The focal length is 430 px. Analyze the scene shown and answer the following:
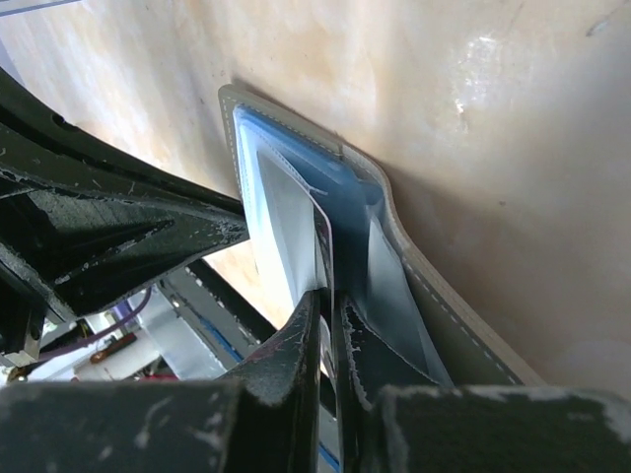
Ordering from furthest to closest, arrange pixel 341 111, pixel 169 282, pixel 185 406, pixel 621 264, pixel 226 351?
pixel 169 282 → pixel 226 351 → pixel 341 111 → pixel 621 264 → pixel 185 406

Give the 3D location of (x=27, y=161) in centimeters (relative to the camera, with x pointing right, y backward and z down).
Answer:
(-8.9, -13.7, -2.3)

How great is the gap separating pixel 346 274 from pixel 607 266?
72mm

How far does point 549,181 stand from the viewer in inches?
3.12

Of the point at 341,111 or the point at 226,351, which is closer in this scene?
the point at 341,111

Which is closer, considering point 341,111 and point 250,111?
point 341,111

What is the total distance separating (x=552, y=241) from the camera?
0.085m

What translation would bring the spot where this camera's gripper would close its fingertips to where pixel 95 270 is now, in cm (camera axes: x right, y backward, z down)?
(-9.3, -2.7, -0.8)

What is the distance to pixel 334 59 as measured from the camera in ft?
0.360

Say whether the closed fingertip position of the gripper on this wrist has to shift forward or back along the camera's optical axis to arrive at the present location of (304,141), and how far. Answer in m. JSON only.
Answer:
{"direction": "back", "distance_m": 0.018}

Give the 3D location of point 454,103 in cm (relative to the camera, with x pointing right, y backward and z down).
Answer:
(2.9, -8.8, -2.8)

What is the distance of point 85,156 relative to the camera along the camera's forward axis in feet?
0.519

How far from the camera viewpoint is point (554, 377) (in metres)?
0.102

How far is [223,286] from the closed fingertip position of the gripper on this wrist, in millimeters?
192

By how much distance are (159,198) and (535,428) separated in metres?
0.157

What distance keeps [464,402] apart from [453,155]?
0.073m

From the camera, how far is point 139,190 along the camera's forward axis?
162 millimetres

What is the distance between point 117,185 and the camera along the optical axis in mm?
157

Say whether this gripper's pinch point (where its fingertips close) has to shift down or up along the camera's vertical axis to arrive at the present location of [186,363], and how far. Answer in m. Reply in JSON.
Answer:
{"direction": "down", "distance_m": 0.167}

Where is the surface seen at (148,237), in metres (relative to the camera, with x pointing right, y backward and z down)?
(-0.067, -0.176, 0.001)

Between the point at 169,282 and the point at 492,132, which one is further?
the point at 169,282

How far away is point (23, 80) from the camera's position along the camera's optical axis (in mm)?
577

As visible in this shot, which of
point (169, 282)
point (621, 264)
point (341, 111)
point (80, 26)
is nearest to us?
point (621, 264)

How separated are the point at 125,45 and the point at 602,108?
0.227m

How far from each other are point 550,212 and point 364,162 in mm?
50

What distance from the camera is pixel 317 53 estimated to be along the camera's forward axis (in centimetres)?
11.3

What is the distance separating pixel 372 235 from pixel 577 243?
0.171ft
